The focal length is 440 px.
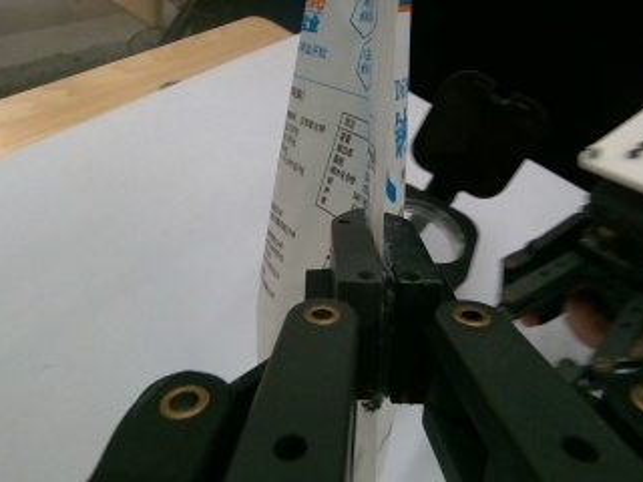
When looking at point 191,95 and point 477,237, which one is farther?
point 191,95

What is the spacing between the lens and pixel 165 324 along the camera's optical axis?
28.2 centimetres

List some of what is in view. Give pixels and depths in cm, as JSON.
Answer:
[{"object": "container", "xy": [477, 129], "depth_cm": 29.3}]

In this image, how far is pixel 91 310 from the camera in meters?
0.274

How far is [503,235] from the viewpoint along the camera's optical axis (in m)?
0.441

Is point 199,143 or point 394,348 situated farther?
point 199,143

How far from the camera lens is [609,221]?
0.211 m

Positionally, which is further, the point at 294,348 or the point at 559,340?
the point at 559,340

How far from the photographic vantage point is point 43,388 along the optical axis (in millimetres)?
238

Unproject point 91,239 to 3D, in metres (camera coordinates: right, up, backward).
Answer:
(-0.162, 0.001, -0.307)

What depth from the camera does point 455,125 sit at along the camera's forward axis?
0.297m

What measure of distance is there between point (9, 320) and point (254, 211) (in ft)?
0.604

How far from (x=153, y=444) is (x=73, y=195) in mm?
327

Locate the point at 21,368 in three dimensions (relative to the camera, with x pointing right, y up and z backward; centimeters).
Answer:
(-16.6, -7.1, -24.1)

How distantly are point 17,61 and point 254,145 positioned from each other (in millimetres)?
1537

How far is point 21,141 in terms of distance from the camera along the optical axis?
37.5cm

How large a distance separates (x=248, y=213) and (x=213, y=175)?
2.01 inches

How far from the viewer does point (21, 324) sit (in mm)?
257
